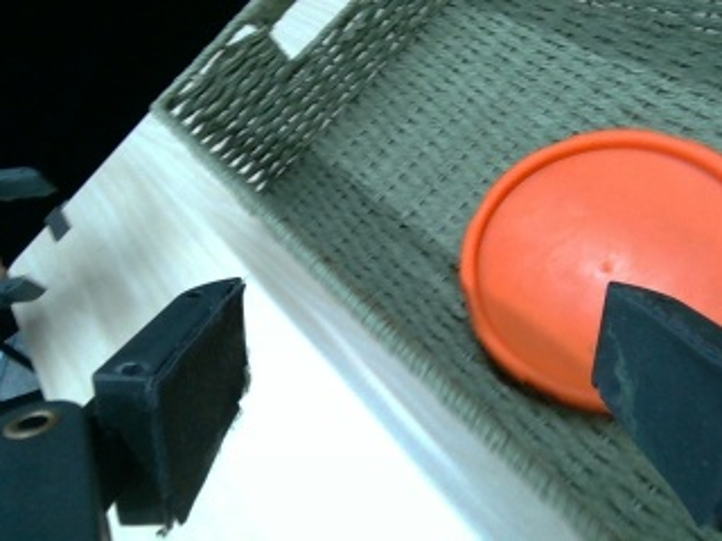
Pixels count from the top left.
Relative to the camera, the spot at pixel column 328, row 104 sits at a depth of 375 millimetres.
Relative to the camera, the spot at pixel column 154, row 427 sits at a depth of 65 millimetres.
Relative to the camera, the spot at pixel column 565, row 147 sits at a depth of 267 millimetres.
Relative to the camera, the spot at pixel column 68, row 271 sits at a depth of 490 millimetres.
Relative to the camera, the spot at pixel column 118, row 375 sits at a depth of 65 millimetres.
